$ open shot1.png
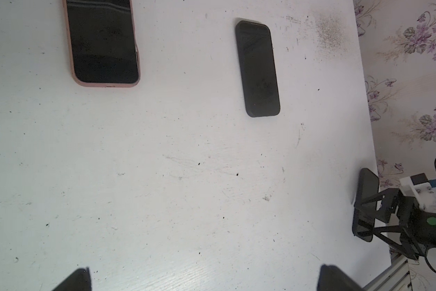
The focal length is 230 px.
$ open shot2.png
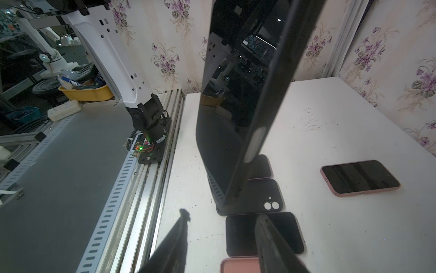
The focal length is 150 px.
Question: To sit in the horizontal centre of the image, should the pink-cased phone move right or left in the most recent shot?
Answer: Left.

